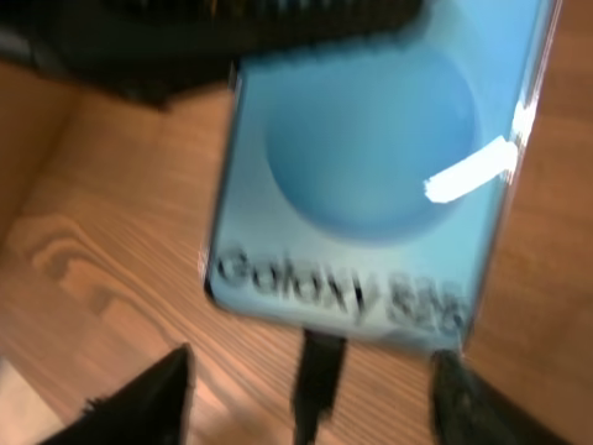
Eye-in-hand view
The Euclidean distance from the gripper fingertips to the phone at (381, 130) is 6cm.
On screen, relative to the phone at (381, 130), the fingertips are lower.
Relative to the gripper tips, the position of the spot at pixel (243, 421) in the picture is lower.
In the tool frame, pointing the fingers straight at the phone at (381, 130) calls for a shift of 2cm to the right and 5cm up.
